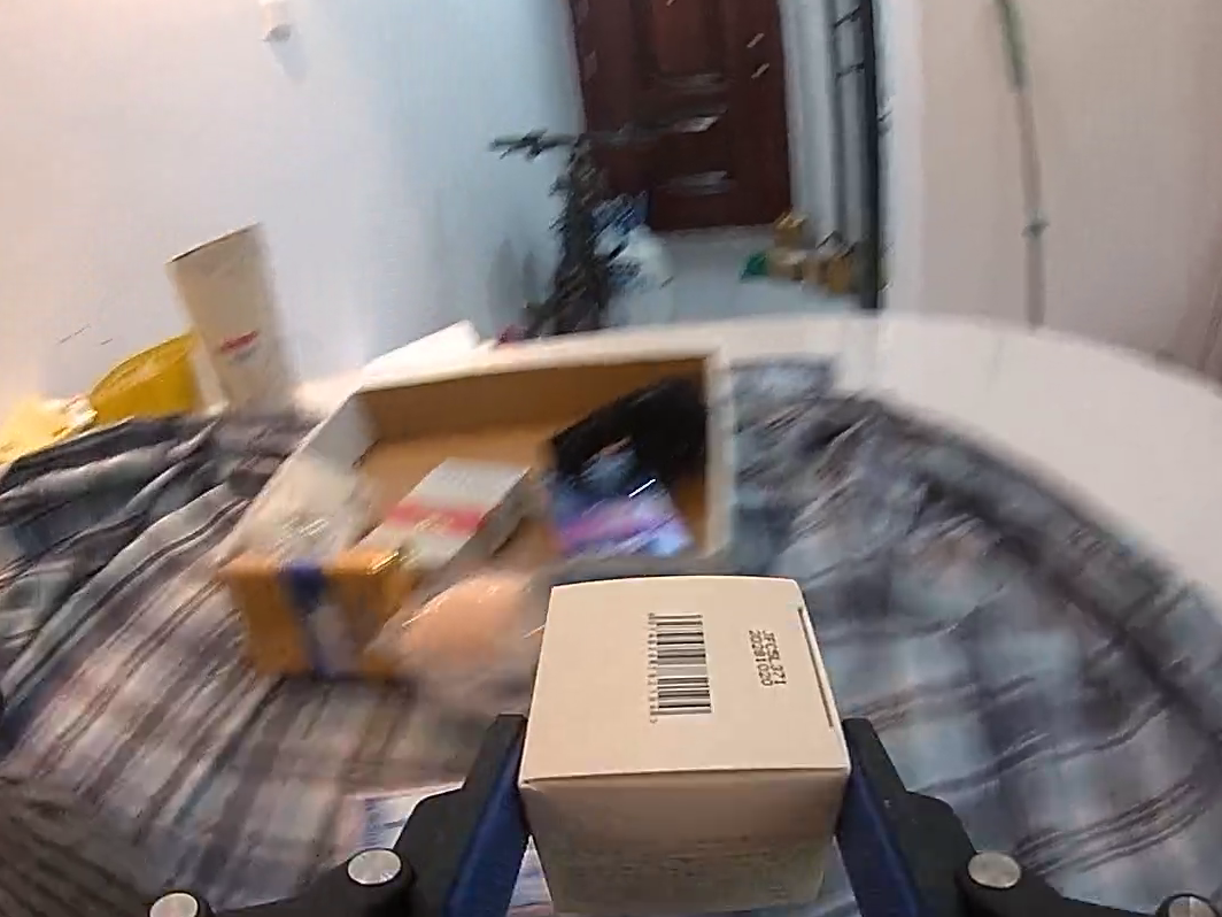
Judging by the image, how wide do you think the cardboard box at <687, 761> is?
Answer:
~4.9 centimetres
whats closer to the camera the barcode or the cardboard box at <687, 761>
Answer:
the cardboard box
